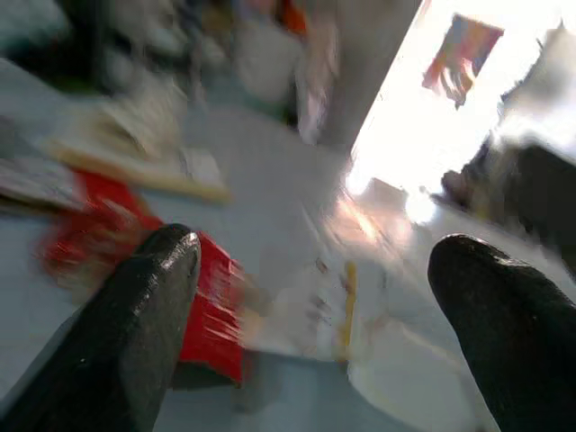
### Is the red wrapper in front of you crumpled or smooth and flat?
Crumpled

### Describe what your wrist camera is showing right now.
A blurry, tilted view of a cluttered pale surface with a shiny red wrapper, whitish items and a bright glare, seen between two dark gripper fingers.

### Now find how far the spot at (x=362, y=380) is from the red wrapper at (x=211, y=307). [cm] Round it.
The distance is about 10 centimetres.

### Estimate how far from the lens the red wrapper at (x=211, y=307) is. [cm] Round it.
Roughly 19 centimetres from the viewpoint.

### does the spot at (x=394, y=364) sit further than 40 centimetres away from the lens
no

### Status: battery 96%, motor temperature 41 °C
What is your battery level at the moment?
My battery level is 96%.

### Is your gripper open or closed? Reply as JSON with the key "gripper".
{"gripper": "open"}

